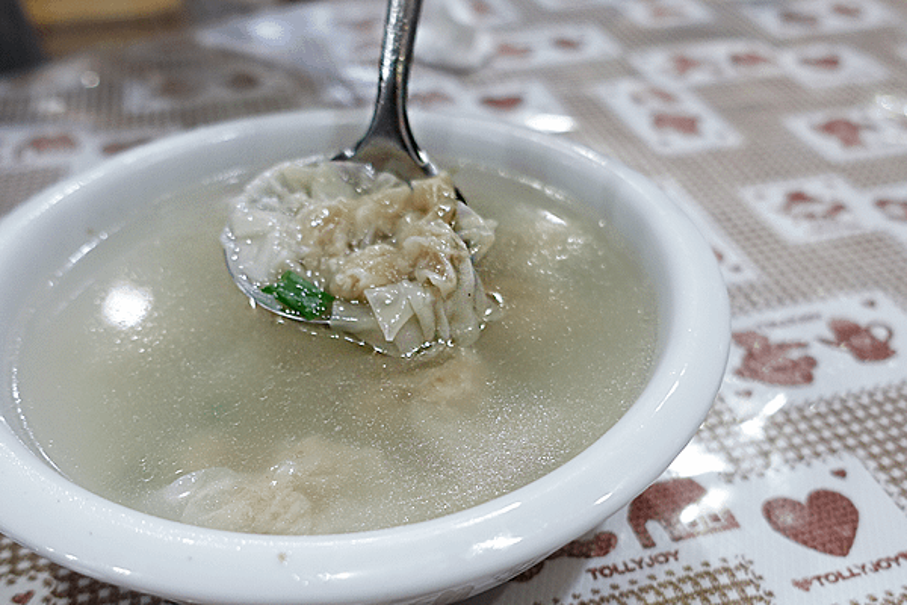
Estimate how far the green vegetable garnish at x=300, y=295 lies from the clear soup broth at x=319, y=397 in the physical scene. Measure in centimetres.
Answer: 2.6 cm
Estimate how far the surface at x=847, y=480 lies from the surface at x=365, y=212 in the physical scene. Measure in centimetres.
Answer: 12.4 cm
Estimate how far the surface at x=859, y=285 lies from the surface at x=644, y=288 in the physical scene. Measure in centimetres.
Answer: 8.5 cm
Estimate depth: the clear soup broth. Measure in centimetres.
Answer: 23.4 cm
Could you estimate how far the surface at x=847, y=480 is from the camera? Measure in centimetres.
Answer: 24.4 cm
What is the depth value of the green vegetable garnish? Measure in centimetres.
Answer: 24.8 cm
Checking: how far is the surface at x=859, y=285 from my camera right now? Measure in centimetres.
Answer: 30.2 cm
